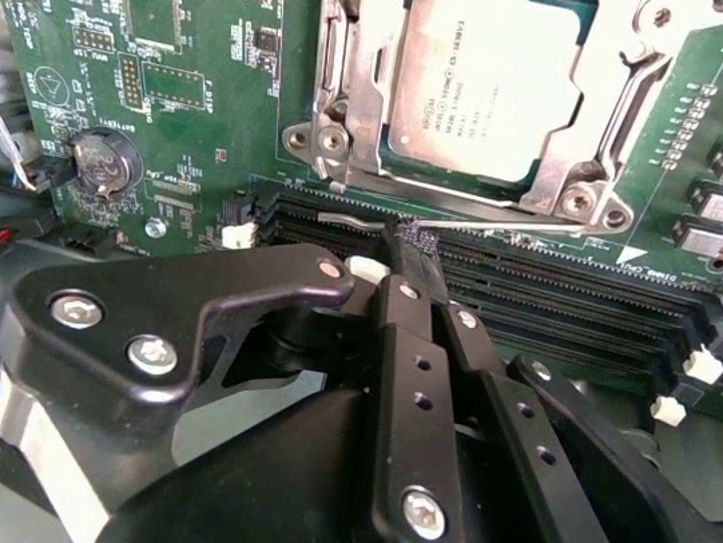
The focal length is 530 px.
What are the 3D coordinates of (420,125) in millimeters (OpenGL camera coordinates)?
(15, 38, -139)

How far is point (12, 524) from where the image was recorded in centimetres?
12.4

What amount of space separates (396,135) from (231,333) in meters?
0.074

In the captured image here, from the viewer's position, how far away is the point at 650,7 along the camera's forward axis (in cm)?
11.4

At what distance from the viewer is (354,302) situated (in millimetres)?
118

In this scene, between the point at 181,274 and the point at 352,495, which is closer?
the point at 352,495

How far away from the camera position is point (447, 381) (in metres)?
0.093

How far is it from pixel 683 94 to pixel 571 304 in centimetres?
6.6

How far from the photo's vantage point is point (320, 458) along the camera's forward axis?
0.073 m

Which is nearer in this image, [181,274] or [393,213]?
[181,274]

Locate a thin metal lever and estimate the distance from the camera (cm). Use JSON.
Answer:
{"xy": [631, 94], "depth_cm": 12.5}

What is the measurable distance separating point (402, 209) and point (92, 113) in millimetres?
107

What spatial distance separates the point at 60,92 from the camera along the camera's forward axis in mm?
173

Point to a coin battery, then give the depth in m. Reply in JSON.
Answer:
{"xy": [103, 163], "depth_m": 0.177}

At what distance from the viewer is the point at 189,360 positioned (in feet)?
0.244

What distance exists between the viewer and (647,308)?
0.525 ft

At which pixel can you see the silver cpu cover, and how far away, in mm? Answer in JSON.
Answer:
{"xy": [364, 90], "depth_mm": 139}

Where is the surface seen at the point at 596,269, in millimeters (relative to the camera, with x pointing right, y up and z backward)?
(70, 1, -157)

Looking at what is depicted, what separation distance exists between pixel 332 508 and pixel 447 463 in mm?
17

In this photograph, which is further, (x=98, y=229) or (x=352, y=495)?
(x=98, y=229)
